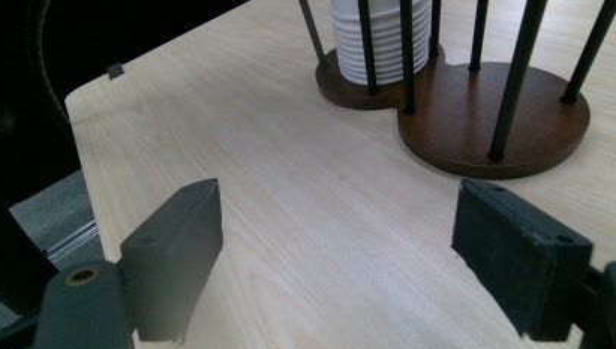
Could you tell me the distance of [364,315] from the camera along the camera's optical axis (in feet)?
0.486

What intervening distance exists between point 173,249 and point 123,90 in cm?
40.4

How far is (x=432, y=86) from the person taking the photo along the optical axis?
0.769ft

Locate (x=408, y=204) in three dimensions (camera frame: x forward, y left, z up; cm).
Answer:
(18.3, -5.7, -1.7)

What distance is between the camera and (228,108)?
30.5cm

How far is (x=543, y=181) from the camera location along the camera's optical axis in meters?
0.172

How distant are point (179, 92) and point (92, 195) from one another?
0.478 feet

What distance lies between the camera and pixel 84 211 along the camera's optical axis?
135.0 centimetres

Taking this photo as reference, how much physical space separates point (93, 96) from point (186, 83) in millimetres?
142

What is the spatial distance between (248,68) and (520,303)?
336mm

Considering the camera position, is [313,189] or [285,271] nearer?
[285,271]

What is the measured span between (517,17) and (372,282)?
283 mm

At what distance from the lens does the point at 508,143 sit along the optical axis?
18.2 cm

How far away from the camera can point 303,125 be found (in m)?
0.258

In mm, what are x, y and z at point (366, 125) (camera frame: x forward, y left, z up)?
(239, -43, 36)

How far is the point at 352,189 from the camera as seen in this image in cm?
20.1

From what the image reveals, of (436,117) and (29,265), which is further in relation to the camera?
(29,265)

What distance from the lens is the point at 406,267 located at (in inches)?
6.24

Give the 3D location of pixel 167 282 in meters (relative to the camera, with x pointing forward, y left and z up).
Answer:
(0.068, 0.029, -0.023)

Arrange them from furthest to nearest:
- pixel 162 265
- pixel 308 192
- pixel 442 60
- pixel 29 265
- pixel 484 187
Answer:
pixel 29 265 → pixel 442 60 → pixel 308 192 → pixel 484 187 → pixel 162 265

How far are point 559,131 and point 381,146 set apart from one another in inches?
3.91

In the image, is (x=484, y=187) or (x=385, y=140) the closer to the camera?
(x=484, y=187)

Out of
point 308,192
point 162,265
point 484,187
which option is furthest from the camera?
point 308,192
